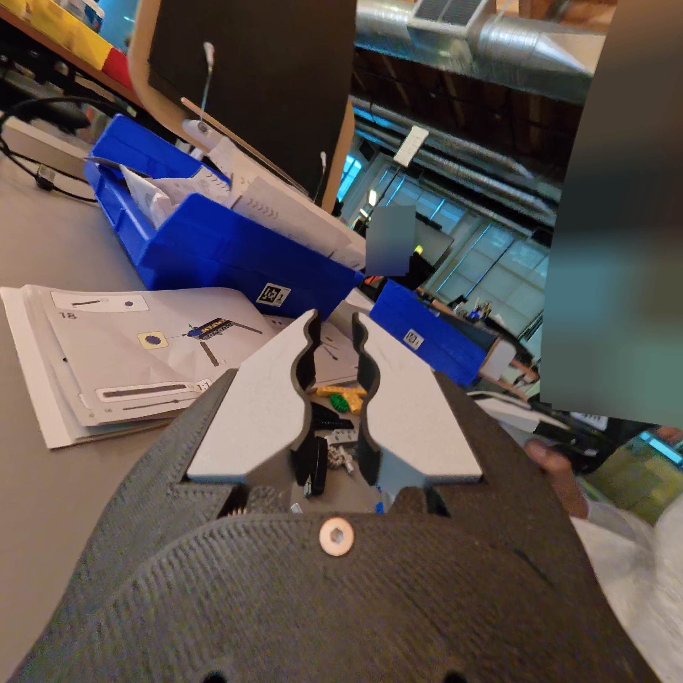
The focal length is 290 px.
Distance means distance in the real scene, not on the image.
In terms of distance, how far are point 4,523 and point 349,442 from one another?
0.192 metres

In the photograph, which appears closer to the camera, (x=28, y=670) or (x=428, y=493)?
(x=28, y=670)

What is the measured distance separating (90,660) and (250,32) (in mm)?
572

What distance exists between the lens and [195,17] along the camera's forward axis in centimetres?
33.1

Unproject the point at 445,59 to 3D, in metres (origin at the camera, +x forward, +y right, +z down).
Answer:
(2.800, 1.013, -2.751)

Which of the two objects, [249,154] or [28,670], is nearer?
[28,670]

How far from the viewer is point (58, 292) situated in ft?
0.646

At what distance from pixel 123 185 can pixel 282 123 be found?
0.252 m

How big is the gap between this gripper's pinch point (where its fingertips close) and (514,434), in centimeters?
25.5

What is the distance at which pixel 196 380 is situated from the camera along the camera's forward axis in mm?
201

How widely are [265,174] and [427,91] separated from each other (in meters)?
5.795

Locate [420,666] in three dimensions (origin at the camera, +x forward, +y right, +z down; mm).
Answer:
(38, 10, 43)

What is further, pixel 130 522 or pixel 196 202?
pixel 196 202

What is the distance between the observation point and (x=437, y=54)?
2801mm

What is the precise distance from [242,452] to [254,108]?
496 mm

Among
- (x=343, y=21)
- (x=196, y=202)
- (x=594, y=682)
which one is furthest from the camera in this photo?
(x=343, y=21)

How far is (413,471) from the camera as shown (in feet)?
0.213

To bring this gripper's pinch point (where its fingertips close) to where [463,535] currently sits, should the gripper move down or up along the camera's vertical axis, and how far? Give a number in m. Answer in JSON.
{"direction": "down", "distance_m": 0.049}

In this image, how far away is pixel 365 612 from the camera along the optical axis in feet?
0.138

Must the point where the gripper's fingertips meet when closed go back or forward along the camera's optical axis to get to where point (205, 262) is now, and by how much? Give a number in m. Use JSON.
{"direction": "forward", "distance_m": 0.117}

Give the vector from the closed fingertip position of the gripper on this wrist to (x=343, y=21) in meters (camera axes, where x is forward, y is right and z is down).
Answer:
(0.351, 0.003, -0.547)

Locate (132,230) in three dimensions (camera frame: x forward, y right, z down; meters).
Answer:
(0.247, -0.180, -0.096)

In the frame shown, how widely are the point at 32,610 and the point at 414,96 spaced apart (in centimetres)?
654.0

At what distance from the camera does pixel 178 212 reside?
0.222 m

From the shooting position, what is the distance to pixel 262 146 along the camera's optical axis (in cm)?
42.4

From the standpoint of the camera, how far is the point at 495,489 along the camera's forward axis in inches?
2.43

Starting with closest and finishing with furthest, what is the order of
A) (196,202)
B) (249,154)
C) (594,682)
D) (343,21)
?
(594,682)
(196,202)
(249,154)
(343,21)
